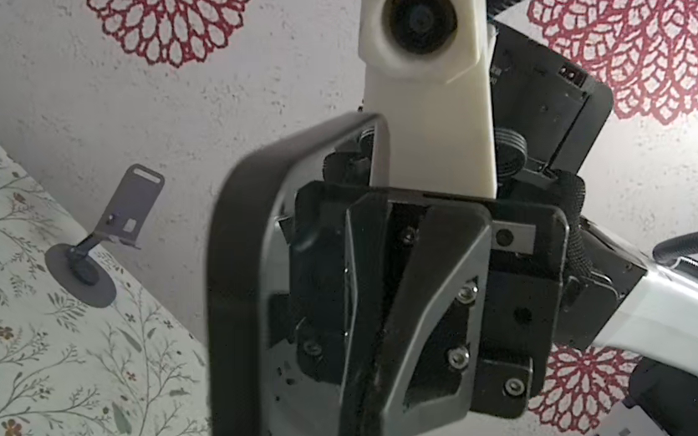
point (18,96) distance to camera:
71.0 cm
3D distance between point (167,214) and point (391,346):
65.3 cm
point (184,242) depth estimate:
75.1 cm
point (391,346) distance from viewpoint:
14.2 cm
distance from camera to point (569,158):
27.1 cm
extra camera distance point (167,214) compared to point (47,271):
17.6 cm
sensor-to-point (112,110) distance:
71.7 cm
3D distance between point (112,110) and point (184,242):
18.0 cm
